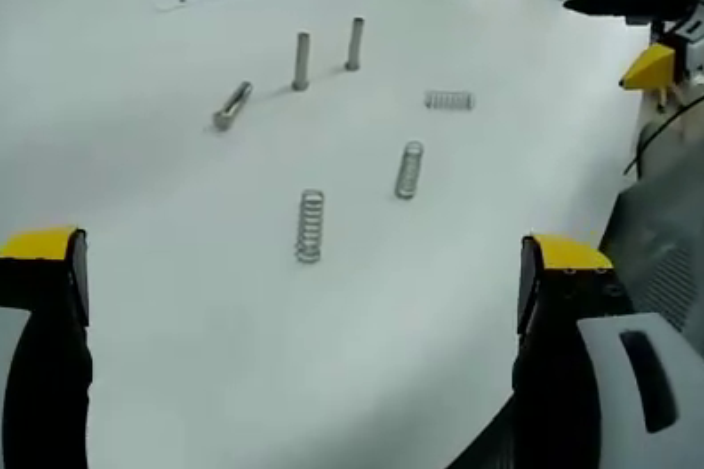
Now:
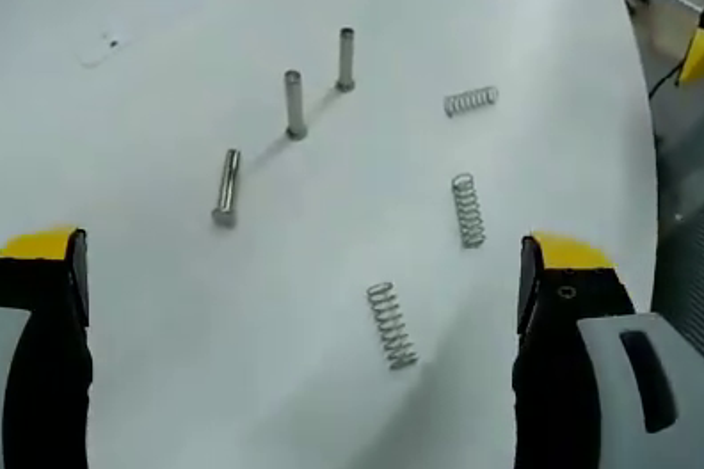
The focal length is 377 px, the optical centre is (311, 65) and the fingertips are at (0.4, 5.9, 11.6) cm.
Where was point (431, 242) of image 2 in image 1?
[371, 184]
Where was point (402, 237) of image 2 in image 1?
[349, 173]
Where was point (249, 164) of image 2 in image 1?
[256, 96]
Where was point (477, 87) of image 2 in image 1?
[457, 90]
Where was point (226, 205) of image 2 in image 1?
[228, 113]
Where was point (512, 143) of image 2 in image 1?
[472, 138]
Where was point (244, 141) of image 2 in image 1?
[257, 80]
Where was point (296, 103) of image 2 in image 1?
[302, 59]
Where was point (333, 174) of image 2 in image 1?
[315, 119]
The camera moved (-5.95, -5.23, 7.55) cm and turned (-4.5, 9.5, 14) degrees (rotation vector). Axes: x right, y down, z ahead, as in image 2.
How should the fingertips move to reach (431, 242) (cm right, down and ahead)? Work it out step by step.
In image 1: (371, 184)
Lens distortion: too large to triangulate
Depth: about 21.3 cm
Right of the camera: about 7.6 cm
Down from the camera: about 11.3 cm
From the fingertips = (right, down, depth) - fingertips = (7.6, 11.3, 21.3) - (0.4, 5.9, 11.6) = (7.2, 5.4, 9.7) cm
Is that point where the fingertips would close? no
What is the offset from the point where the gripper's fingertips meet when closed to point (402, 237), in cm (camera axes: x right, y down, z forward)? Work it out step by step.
In image 1: (349, 173)
Lens distortion: too large to triangulate
Depth: about 21.9 cm
Right of the camera: about 5.8 cm
Down from the camera: about 11.0 cm
From the fingertips = (right, down, depth) - fingertips = (5.8, 11.0, 21.9) - (0.4, 5.9, 11.6) = (5.4, 5.1, 10.3) cm
Is that point where the fingertips would close? no
